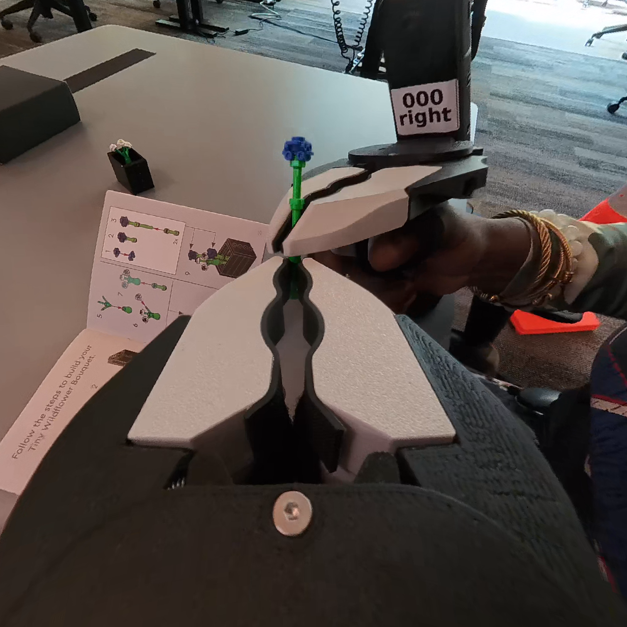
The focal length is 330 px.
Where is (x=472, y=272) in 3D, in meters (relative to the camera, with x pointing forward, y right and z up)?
(0.226, 0.105, 0.029)

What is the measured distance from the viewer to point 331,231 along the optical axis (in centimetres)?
12.4

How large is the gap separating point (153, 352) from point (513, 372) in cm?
122.6

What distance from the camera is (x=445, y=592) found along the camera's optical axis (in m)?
0.046

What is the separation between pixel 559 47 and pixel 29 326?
458.8 centimetres

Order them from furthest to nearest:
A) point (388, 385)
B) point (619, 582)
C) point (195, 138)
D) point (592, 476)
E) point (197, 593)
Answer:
point (195, 138), point (592, 476), point (619, 582), point (388, 385), point (197, 593)

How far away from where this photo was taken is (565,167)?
183.1cm

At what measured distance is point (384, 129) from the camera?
463mm

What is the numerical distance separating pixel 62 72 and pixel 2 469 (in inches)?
23.55

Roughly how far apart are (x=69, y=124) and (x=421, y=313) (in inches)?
18.84

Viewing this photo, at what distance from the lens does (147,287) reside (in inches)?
8.98

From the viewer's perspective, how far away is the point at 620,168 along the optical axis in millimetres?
1871

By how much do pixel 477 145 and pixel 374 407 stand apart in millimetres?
2272

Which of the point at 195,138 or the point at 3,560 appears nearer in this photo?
the point at 3,560

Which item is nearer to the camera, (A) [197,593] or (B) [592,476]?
(A) [197,593]

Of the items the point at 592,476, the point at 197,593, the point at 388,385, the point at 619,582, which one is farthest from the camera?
the point at 592,476

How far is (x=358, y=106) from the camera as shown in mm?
499

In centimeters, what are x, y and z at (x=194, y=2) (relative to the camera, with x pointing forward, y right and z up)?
(251.5, -99.6, 260.8)

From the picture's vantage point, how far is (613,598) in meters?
0.050

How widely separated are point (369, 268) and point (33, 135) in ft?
1.421

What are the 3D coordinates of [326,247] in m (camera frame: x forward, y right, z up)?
(0.126, 0.005, 0.026)

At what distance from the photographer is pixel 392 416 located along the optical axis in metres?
0.070
